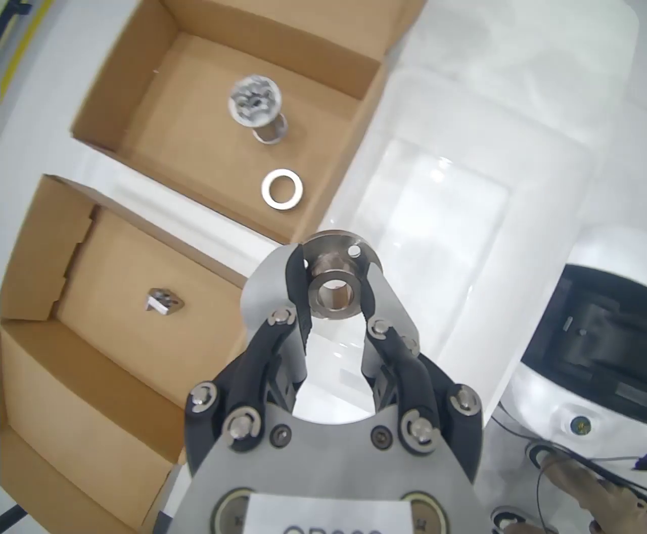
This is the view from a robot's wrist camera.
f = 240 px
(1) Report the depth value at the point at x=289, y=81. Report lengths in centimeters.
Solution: I'd say 29 cm.
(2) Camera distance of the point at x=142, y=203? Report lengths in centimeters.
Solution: That's 32 cm.
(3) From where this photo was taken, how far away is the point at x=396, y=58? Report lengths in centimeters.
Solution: Roughly 29 cm from the viewpoint.
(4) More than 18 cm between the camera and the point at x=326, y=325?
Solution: Yes.
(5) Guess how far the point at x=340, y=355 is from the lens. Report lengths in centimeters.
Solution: Depth: 30 cm.
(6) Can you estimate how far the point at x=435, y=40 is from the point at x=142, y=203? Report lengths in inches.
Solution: They're about 17 in apart.
